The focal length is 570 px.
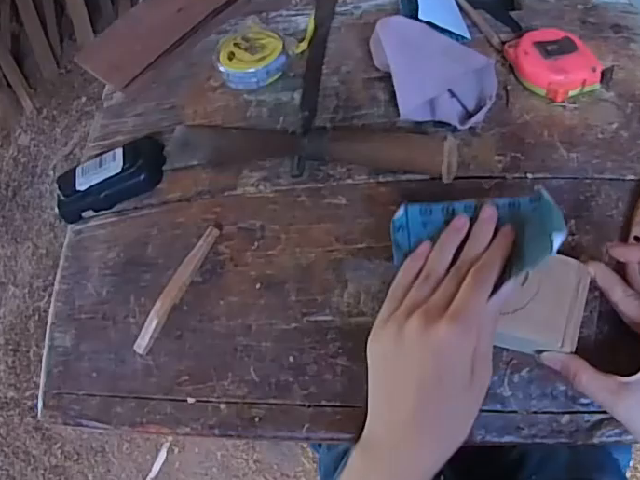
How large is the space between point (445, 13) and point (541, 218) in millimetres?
234

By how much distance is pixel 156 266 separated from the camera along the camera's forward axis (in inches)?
17.29

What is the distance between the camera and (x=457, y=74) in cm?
43.7

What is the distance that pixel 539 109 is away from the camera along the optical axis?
438 mm

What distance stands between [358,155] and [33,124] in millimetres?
1741

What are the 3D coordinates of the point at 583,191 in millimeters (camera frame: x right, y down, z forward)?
(196, -43, 401)

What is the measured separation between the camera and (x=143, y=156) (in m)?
0.47

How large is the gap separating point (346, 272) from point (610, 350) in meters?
0.20

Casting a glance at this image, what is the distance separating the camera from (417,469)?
303 mm

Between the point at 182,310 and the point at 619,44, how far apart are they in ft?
1.47

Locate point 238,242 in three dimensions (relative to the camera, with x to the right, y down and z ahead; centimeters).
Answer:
(-6.2, 0.1, 43.3)

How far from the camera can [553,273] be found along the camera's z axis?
336mm

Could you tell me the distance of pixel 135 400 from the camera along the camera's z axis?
397mm

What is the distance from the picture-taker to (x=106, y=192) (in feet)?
1.53

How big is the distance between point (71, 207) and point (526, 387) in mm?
401

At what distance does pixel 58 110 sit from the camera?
1789mm

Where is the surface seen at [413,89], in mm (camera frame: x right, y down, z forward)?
(70, -122, 441)
